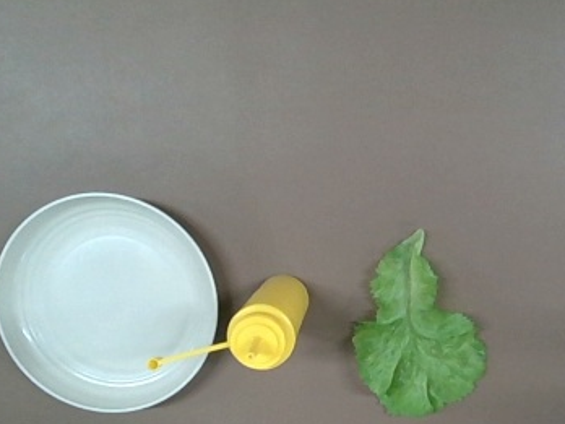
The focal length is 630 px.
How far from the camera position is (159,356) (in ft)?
1.94

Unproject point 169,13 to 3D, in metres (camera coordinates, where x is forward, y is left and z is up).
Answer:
(0.581, 0.094, 0.169)

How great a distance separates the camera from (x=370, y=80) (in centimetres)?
56.0

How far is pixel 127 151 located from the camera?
593 millimetres

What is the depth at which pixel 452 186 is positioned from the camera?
1.822ft

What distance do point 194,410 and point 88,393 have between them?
0.10 meters

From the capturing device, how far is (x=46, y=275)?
59.9 cm

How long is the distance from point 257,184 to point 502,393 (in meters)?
0.30

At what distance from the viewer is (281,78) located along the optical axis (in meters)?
0.57

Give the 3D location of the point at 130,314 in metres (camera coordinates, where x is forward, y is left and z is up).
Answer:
(0.595, 0.138, -0.095)

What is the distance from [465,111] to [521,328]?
0.20 meters

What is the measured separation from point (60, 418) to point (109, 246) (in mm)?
176

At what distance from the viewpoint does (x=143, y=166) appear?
0.59 m

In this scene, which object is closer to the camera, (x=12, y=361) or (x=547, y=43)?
(x=547, y=43)

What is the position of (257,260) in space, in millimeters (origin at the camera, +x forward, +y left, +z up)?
(582, 22, -45)

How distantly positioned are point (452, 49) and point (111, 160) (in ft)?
1.04

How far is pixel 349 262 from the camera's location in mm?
571

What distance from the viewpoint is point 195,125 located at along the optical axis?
58.3 centimetres

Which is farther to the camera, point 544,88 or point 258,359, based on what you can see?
point 544,88

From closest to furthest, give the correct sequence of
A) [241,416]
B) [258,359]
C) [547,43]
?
[258,359] < [547,43] < [241,416]

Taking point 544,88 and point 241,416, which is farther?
point 241,416

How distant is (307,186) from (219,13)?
16.5 cm

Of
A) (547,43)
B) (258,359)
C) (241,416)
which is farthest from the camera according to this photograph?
(241,416)
